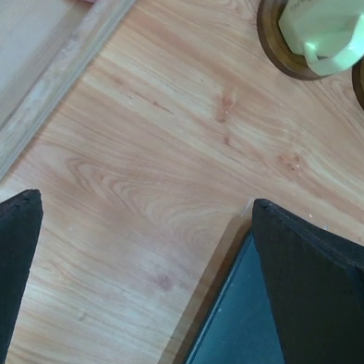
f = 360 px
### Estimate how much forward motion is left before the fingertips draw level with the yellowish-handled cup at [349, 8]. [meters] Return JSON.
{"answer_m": 0.172}

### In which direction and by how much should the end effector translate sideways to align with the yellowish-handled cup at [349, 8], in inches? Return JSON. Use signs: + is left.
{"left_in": -5.7}

